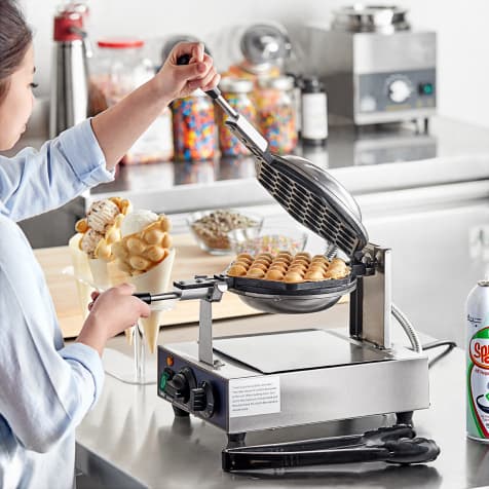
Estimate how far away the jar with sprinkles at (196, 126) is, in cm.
504.4
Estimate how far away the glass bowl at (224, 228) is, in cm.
405.5
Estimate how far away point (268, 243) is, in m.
3.905
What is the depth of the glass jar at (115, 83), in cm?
501.2
